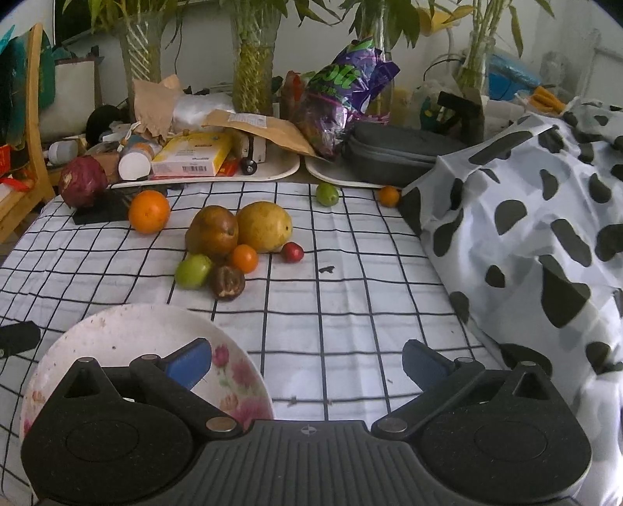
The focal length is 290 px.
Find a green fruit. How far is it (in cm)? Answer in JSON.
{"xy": [191, 273], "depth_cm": 24.9}
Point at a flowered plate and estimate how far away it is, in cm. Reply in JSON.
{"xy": [117, 334], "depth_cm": 19.7}
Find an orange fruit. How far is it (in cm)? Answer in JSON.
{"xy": [150, 209], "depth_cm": 28.7}
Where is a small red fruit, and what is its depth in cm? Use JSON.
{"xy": [293, 253], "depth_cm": 28.3}
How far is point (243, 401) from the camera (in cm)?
17.7
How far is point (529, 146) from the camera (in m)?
0.275
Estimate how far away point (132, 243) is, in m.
0.302
